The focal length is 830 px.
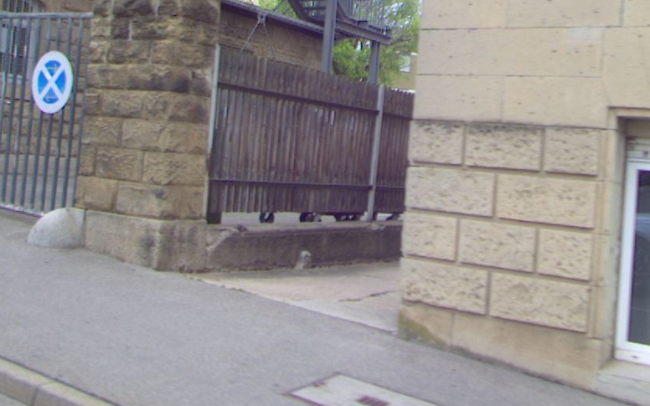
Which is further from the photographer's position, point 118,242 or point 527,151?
point 118,242

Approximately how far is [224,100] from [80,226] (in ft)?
5.52

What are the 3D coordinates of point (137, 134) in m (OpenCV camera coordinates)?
(-1.61, -0.58, 7.27)

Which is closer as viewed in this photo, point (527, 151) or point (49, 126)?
point (527, 151)

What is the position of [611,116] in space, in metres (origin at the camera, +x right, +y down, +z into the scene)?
(1.77, -0.51, 4.95)

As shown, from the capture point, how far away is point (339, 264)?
939 cm

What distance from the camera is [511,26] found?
5.31 meters

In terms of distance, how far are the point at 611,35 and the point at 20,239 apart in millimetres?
5537

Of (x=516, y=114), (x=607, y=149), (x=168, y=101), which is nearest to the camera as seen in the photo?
(x=607, y=149)

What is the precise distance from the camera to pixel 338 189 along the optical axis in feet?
31.1

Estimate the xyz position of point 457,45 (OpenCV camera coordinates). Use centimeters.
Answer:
(91, -104, 553)

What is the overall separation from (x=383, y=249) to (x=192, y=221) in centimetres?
331

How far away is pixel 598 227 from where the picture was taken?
16.3ft

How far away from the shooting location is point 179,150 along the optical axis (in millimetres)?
7218

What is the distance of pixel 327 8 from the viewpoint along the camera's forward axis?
19.8 m

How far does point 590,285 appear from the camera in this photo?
501 centimetres

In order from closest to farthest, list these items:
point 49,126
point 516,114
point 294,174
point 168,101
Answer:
1. point 516,114
2. point 168,101
3. point 294,174
4. point 49,126

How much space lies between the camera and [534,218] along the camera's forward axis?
518 cm

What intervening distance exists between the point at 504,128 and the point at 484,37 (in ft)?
2.04

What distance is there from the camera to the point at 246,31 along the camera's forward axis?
18.3m

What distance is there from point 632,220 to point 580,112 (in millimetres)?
765

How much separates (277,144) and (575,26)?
4.06 metres

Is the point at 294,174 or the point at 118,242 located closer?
the point at 118,242
